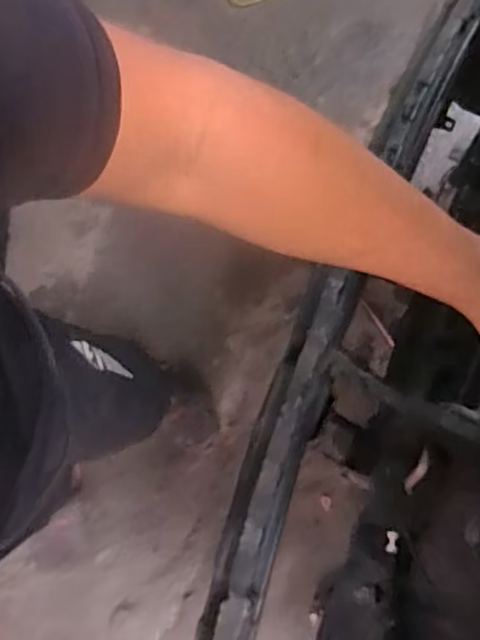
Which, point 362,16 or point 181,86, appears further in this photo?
point 362,16

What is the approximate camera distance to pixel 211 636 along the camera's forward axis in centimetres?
68.0

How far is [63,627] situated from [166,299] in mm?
651

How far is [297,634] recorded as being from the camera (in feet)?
4.135

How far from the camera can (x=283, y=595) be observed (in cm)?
127.8

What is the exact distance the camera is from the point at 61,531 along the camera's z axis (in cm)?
128.9

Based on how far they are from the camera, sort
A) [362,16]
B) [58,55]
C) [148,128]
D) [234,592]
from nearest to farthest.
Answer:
[58,55]
[148,128]
[234,592]
[362,16]

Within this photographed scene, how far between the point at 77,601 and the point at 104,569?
6.8 cm

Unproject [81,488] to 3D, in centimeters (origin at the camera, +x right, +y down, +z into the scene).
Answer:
(-31.4, 32.4, 130.5)

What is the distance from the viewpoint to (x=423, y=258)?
1.201 feet

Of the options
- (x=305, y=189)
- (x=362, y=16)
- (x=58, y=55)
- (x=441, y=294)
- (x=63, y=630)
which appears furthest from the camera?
(x=362, y=16)

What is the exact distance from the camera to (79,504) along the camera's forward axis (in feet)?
4.262

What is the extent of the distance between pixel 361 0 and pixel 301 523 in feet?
4.324

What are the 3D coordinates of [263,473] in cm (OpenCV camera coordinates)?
(2.7, 16.2, 70.4)

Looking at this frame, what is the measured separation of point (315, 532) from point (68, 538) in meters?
0.479

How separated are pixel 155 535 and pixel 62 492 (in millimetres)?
202

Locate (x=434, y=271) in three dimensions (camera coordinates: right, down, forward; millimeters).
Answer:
(119, -31, 373)

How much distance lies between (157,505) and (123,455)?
120mm

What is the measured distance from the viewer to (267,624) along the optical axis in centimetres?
127.5

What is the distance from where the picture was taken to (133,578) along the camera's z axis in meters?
1.268

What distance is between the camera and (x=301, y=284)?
4.485 ft

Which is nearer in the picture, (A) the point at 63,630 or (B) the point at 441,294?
(B) the point at 441,294

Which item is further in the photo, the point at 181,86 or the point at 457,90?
the point at 457,90
